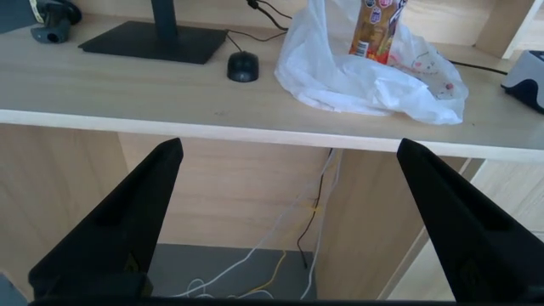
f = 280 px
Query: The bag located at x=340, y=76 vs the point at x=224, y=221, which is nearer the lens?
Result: bag located at x=340, y=76
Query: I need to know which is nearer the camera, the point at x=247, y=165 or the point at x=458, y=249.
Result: point at x=458, y=249
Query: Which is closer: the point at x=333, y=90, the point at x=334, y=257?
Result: point at x=333, y=90
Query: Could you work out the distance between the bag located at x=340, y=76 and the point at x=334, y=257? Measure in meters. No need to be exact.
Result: 0.71
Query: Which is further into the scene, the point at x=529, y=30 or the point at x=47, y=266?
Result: point at x=529, y=30
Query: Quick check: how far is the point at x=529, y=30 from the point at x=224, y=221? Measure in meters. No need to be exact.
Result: 1.11
